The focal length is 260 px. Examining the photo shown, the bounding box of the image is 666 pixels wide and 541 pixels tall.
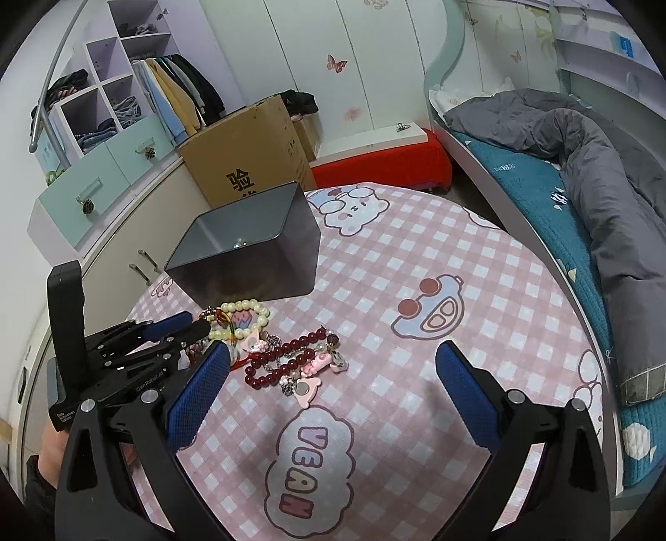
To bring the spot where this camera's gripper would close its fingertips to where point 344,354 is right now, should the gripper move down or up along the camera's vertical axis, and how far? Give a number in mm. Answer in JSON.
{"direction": "down", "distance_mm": 24}

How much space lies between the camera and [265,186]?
3.436 feet

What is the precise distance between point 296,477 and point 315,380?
0.072 meters

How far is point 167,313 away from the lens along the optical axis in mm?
284

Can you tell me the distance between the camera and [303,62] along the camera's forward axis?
1.151 metres

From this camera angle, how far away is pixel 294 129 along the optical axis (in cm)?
114.1

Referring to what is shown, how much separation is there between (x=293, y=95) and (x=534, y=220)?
1.230 m

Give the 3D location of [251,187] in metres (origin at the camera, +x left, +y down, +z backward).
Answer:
(0.352, -0.367, -1.046)

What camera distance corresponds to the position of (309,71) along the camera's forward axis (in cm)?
119.5

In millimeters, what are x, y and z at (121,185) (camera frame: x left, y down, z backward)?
(828, -337, -717)

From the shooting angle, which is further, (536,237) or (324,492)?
(536,237)

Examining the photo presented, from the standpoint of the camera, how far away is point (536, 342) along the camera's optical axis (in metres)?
0.133

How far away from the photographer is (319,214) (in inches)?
12.39

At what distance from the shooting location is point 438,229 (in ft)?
0.768

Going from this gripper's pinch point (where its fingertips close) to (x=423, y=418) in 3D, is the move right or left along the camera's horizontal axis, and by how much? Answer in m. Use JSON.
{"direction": "right", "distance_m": 0.055}

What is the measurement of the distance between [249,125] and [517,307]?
1.004m

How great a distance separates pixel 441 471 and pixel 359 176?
1396 millimetres

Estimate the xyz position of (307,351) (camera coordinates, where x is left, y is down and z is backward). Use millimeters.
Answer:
(17, 56, -174)

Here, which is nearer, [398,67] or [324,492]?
[324,492]

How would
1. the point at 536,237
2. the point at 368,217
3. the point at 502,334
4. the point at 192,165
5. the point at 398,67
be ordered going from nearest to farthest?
1. the point at 502,334
2. the point at 368,217
3. the point at 536,237
4. the point at 192,165
5. the point at 398,67

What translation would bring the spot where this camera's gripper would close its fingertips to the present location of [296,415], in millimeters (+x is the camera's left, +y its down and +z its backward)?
(26, 64, -29)

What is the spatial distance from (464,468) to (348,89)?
1.697m

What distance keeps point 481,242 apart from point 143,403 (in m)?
0.257

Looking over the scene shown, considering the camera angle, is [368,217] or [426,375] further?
[368,217]

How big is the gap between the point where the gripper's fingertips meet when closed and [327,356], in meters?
0.048

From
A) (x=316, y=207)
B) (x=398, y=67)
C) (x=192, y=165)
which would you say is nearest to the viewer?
(x=316, y=207)

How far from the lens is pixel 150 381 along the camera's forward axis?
13.0 cm
